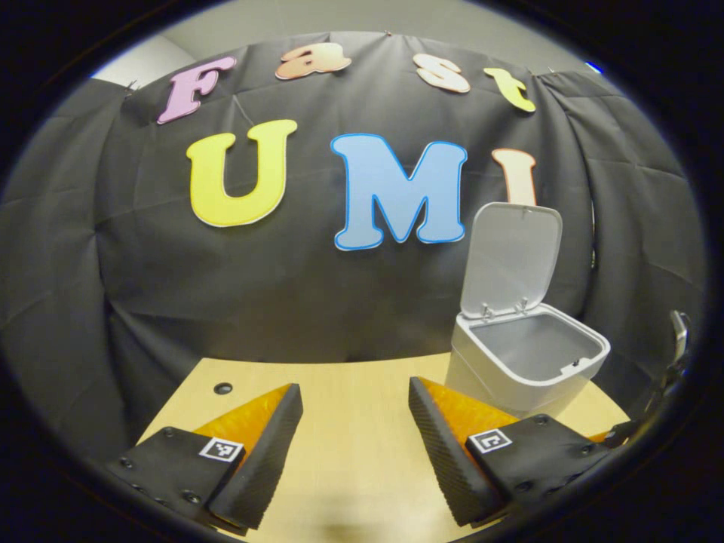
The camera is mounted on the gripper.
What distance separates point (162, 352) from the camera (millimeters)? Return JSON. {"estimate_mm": 579}
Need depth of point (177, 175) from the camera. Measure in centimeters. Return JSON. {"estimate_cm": 46.8}
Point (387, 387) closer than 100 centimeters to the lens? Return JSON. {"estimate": true}
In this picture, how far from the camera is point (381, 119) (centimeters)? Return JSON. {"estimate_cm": 49.8}
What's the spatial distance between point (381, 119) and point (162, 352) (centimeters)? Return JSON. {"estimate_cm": 106.5}
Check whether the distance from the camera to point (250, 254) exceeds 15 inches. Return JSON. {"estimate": true}
